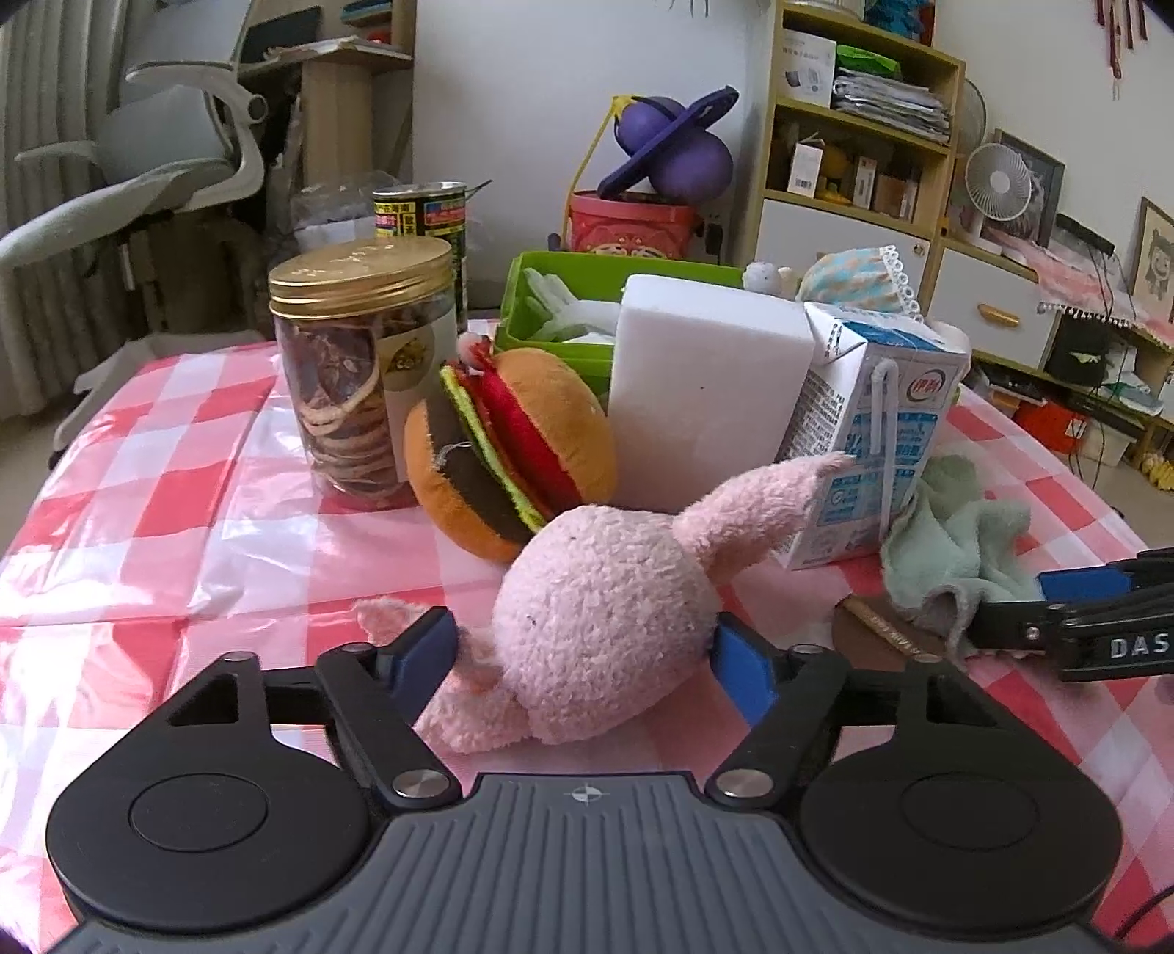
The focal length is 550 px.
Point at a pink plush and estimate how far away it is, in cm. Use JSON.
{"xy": [605, 610], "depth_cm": 12.4}
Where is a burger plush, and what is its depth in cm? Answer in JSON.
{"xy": [511, 445], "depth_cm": 17.2}
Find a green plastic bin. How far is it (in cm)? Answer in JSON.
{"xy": [593, 276], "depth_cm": 38.9}
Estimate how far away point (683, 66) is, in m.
0.922
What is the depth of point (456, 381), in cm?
17.6
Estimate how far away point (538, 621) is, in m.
0.127
